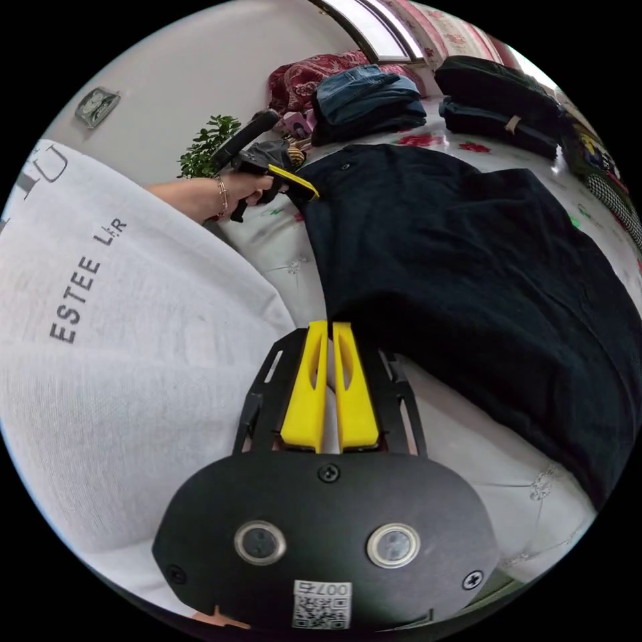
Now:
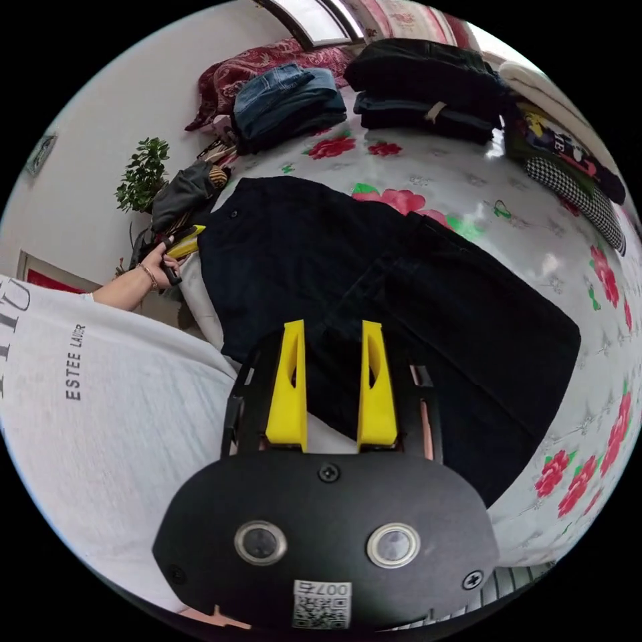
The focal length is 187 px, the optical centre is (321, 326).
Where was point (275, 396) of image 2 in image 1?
moved
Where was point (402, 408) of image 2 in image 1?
on the gripper
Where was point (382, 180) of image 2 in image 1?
[485, 167]
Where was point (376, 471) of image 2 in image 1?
on the gripper
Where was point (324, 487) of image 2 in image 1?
on the gripper
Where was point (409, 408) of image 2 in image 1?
on the gripper
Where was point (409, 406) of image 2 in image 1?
on the gripper
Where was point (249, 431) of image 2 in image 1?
on the gripper
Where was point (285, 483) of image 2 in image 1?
on the gripper
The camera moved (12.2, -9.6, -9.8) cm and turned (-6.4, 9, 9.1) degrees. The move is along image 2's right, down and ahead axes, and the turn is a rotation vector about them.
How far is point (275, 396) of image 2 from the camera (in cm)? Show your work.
Match in image 1: it moved, so can't triangulate
Depth ≈ 7.3 cm
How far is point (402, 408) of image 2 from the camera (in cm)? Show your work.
Match in image 1: it moves with the camera, so can't triangulate
Depth ≈ 6.5 cm
